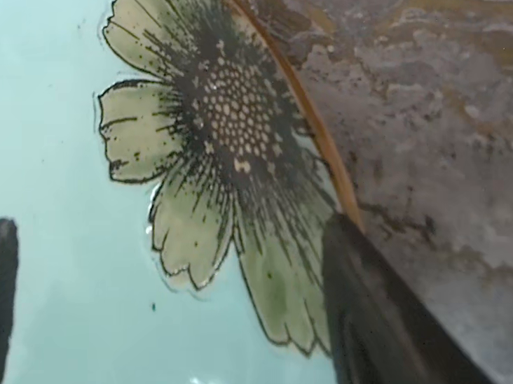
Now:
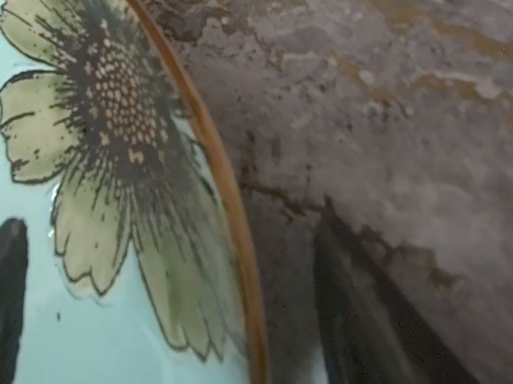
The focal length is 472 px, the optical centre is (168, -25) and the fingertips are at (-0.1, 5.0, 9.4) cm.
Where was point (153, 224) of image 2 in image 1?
[257, 228]
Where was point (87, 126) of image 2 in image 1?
[191, 134]
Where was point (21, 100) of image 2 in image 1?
[123, 106]
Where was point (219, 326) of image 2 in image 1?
[324, 326]
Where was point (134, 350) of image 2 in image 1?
[232, 342]
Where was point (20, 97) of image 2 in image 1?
[122, 103]
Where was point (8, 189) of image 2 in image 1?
[105, 186]
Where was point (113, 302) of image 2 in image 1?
[211, 297]
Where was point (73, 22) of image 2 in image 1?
[185, 39]
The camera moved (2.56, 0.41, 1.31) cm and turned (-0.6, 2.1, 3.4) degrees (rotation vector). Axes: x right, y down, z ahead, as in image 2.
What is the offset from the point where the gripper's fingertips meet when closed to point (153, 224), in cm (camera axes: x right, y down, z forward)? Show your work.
Same point in image 1: (257, 228)
Lens distortion: small
Without the rotation = (257, 228) rotated by (0.6, -2.1, -3.4) degrees = (253, 215)
Disparity in x = 253 - 153 = 100 px
Pixels from centre = 253 - 168 = 85 px
Depth = (focal length * move right - pixels from centre * move ahead) / disparity = (472 * 2.56 - 85 * 1.31) / 100 = (1208.32 - 111.35) / 100 = 1096.97 / 100 = 11.0 cm
Right of the camera ≈ -0.3 cm
Down from the camera ≈ 5.5 cm
Offset = (right, down, depth) - fingertips = (-0.3, 5.5, 11.0) - (-0.1, 5.0, 9.4) = (-0.2, 0.5, 1.6) cm
Between the fingers? maybe
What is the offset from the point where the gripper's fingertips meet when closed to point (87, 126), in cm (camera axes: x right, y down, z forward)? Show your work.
Same point in image 1: (191, 134)
Lens distortion: small
Without the rotation = (191, 134) rotated by (0.6, -2.1, -3.4) degrees = (183, 127)
Disparity in x = 183 - 87 = 96 px
Pixels from centre = 183 - 168 = 15 px
Depth = (focal length * move right - pixels from centre * move ahead) / disparity = (472 * 2.56 - 15 * 1.31) / 96 = (1208.32 - 19.65) / 96 = 1188.67 / 96 = 12.4 cm
Right of the camera ≈ -2.1 cm
Down from the camera ≈ 3.7 cm
Offset = (right, down, depth) - fingertips = (-2.1, 3.7, 12.4) - (-0.1, 5.0, 9.4) = (-2.0, -1.3, 3.0) cm
Between the fingers? no
